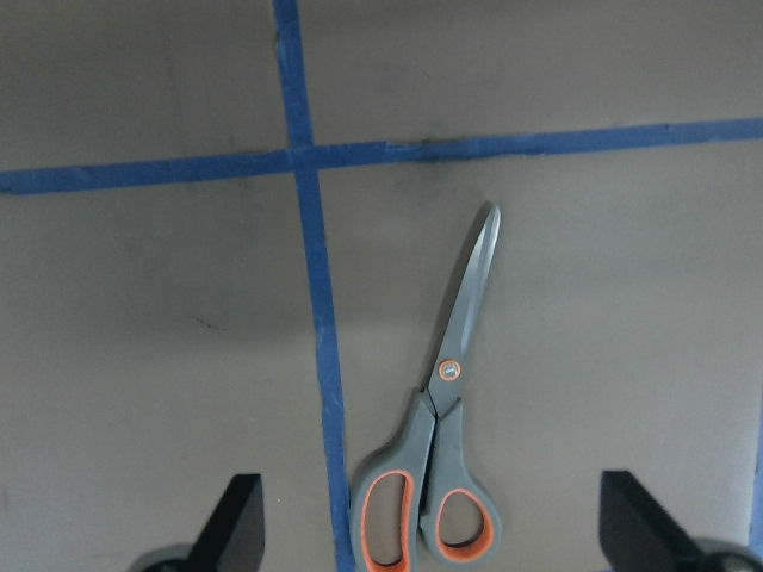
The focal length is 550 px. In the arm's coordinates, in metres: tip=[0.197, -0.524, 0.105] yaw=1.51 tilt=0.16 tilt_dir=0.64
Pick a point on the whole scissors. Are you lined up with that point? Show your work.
Whole scissors: pixel (425, 455)
Going straight down, the gripper lands at: (386, 355)
Gap right in the image ≈ 0.018 m
Gap up in the image ≈ -0.050 m
Image right, in the arm's axes = (cos(yaw), sin(yaw)) = (cos(1.51), sin(1.51)) = (0.061, 0.998)
Image up, in the arm's axes = (-sin(yaw), cos(yaw)) = (-0.998, 0.061)
Move = gap right × image right + gap up × image up = 0.018 × (0.061, 0.998) + (-0.050) × (-0.998, 0.061) = (0.051, 0.015) m
New position = tip + move = (0.197, -0.524) + (0.051, 0.015) = (0.248, -0.509) m
Length of the move = √(0.051² + 0.015²) = 0.053 m
Lined up (within 0.02 m)? 0.053 ≥ 0.02, so no
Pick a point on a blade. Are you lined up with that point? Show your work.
Blade: pixel (446, 381)
Going straight down, the gripper lands at: (386, 355)
Gap right in the image ≈ 0.030 m
Gap up in the image ≈ -0.015 m
Image right, in the arm's axes = (cos(yaw), sin(yaw)) = (cos(1.51), sin(1.51)) = (0.061, 0.998)
Image up, in the arm's axes = (-sin(yaw), cos(yaw)) = (-0.998, 0.061)
Move = gap right × image right + gap up × image up = 0.030 × (0.061, 0.998) + (-0.015) × (-0.998, 0.061) = (0.017, 0.029) m
New position = tip + move = (0.197, -0.524) + (0.017, 0.029) = (0.214, -0.495) m
Length of the move = √(0.017² + 0.029²) = 0.034 m
Lined up (within 0.02 m)? 0.034 ≥ 0.02, so no
